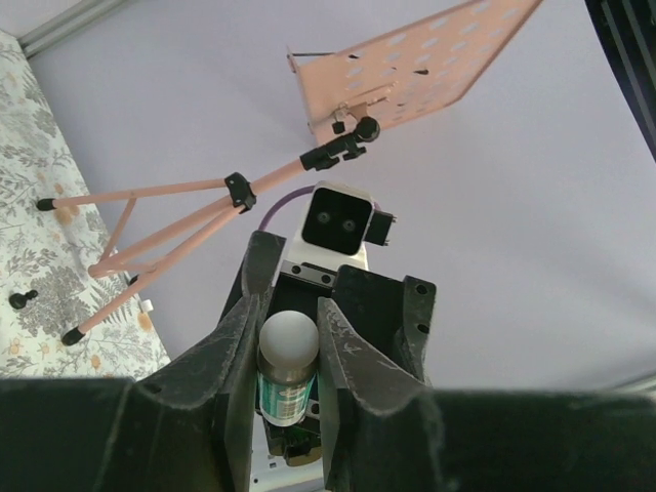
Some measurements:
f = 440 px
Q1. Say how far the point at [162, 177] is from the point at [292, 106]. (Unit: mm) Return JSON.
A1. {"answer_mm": 285}

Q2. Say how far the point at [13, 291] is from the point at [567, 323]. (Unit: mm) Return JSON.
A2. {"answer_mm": 894}

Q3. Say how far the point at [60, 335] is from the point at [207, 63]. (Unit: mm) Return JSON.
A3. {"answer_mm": 543}

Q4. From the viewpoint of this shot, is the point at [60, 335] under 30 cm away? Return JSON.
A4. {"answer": false}

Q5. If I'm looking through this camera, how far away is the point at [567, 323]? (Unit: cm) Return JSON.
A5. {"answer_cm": 83.2}

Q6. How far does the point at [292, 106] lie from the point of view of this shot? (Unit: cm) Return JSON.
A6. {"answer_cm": 81.6}

